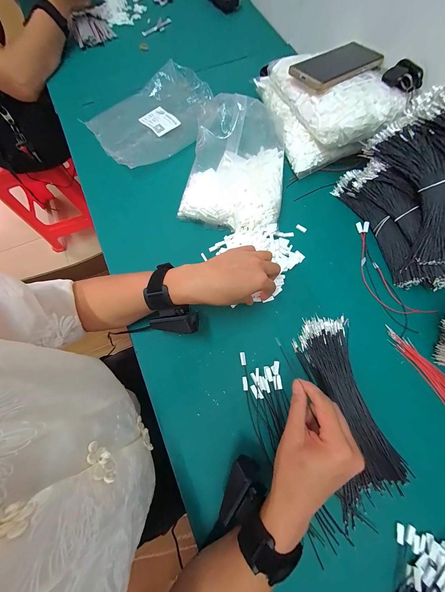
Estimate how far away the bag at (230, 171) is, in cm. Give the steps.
Edge pixels: (256, 98), (225, 227)
True size ≈ 23.5 cm
Size in pixels = sqrt((256 - 225)^2 + (227 - 98)^2) = 133 px
Focal length ≈ 220 px
Depth = focal length * true size / size in pixels = 220 * 23.5 / 133 = 38.9 cm
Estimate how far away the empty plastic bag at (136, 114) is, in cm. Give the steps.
Edge pixels: (109, 154), (207, 83)
True size ≈ 25.9 cm
Size in pixels = sqrt((207 - 109)^2 + (154 - 83)^2) = 121 px
Depth = focal length * true size / size in pixels = 220 * 25.9 / 121 = 47.1 cm
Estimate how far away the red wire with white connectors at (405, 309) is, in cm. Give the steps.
Edge pixels: (357, 222), (428, 313)
True size ≈ 20.2 cm
Size in pixels = sqrt((428 - 357)^2 + (313 - 222)^2) = 115 px
Depth = focal length * true size / size in pixels = 220 * 20.2 / 115 = 38.6 cm
